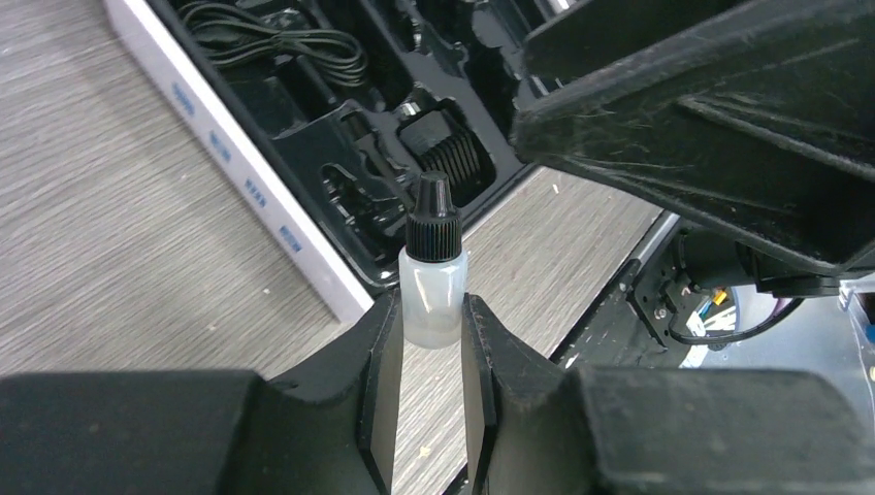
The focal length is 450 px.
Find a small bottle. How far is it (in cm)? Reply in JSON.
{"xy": [432, 258], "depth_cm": 12.2}
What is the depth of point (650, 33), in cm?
15.0
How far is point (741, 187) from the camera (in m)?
0.107
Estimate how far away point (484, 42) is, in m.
0.326
